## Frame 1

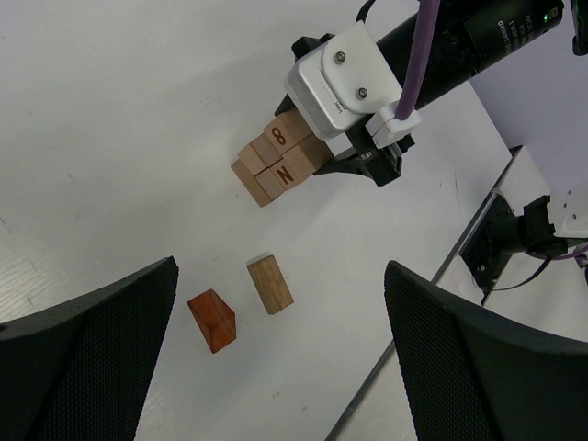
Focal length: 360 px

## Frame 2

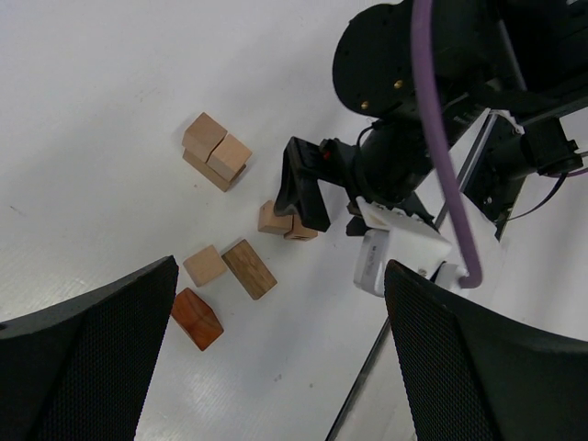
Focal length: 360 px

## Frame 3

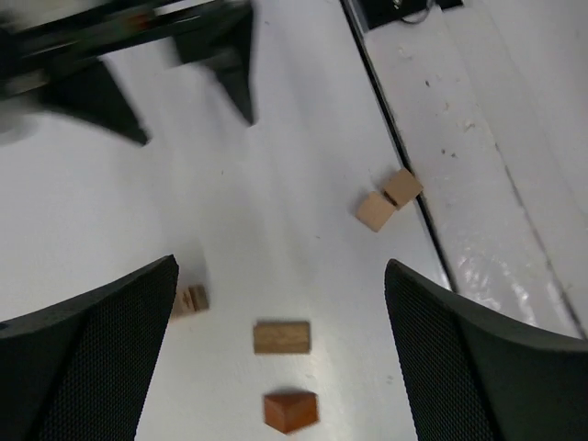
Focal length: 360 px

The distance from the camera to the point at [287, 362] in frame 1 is 40.2 cm.
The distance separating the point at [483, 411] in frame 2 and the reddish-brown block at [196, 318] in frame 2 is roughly 29.9 cm.
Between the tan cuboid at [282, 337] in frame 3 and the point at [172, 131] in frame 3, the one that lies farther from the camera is the point at [172, 131] in frame 3.
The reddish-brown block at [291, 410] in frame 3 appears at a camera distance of 36.2 cm.
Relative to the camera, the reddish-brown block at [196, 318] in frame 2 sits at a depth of 33.6 cm.
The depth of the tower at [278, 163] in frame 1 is 35.6 cm.
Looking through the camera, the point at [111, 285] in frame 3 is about 11.1 cm away.
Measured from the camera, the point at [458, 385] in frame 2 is 8.1 cm away.
